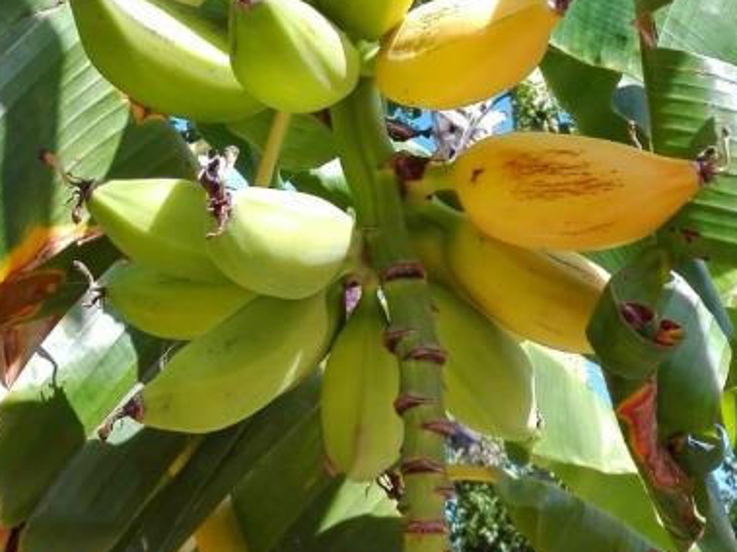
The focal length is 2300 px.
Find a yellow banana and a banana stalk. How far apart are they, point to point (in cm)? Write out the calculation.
Yellow banana: at (568, 189), depth ≈ 112.4 cm
Banana stalk: at (417, 469), depth ≈ 104.6 cm
Offset in the image plane ≈ 14.6 cm
Depth offset = 112.4 - 104.6 = 7.8 cm
Total distance = sqrt(offset in the image plane^2 + depth offset^2) = sqrt(14.6^2 + 7.8^2) = 16.6 cm
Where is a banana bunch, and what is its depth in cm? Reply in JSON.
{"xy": [308, 67], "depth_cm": 112.1}
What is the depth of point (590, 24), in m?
1.500
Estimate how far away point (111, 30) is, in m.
1.165
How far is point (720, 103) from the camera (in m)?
1.228
